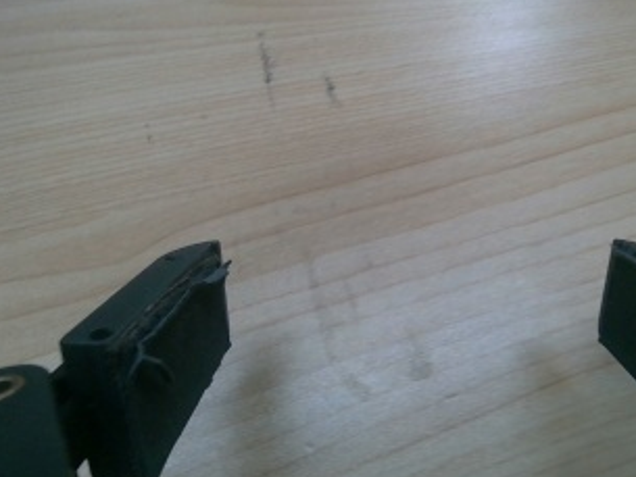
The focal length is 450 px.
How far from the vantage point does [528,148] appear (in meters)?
0.14

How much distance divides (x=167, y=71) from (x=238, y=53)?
0.088ft

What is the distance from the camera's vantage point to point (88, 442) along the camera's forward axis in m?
0.07

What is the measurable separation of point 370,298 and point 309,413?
33mm

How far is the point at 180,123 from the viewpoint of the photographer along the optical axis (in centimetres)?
16.0

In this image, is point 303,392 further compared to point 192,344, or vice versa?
point 303,392

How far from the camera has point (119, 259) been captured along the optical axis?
13.5cm

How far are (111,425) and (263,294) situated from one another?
0.203 ft

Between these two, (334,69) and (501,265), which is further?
(334,69)

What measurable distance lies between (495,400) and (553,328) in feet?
0.08

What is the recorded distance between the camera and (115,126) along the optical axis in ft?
0.53

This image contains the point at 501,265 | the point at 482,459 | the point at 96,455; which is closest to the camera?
the point at 96,455

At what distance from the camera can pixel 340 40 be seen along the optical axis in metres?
0.18

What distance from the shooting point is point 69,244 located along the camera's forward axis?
0.456ft

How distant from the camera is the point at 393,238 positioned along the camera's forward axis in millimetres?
130

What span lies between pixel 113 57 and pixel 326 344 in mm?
139

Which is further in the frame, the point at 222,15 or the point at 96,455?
the point at 222,15

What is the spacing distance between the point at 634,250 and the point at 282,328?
8.3cm

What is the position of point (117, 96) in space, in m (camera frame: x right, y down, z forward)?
(-0.070, -0.050, 0.169)

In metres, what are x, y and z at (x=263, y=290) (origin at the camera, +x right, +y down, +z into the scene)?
(-0.014, 0.014, 0.126)

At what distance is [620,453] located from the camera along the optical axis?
0.10m

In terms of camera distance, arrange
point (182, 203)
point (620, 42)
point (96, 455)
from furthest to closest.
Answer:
point (620, 42), point (182, 203), point (96, 455)

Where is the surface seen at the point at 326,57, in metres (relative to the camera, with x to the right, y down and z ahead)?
(0.004, -0.069, 0.172)
